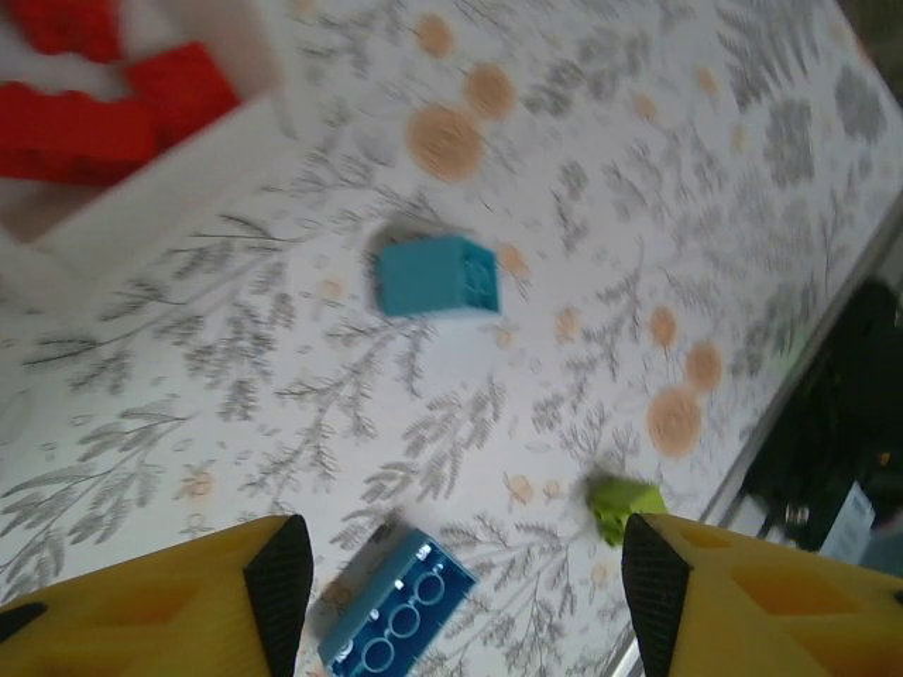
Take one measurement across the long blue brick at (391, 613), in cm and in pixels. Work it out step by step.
Real size ≈ 3.5 cm
Opposite edges: (362, 590), (429, 643)
Size in pixels = √((429 − 362)² + (643 − 590)²) = 85 px
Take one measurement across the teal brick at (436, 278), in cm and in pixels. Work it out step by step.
Real size ≈ 3.3 cm
Opposite edges: (435, 236), (438, 313)
Size in pixels = √((438 − 435)² + (313 − 236)²) = 77 px
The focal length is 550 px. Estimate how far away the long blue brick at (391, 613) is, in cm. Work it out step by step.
Depth = focal length × real size ÷ size in pixels = 550 × 3.5 ÷ 85 = 22.6 cm
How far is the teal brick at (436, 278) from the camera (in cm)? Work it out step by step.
Depth = focal length × real size ÷ size in pixels = 550 × 3.3 ÷ 77 = 23.6 cm
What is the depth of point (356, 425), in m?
0.246
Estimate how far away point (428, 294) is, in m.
0.238
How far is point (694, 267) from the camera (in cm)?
33.4
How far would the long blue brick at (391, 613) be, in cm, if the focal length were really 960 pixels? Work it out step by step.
Depth = focal length × real size ÷ size in pixels = 960 × 3.5 ÷ 85 = 39.5 cm
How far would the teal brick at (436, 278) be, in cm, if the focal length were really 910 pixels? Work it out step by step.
Depth = focal length × real size ÷ size in pixels = 910 × 3.3 ÷ 77 = 39.0 cm
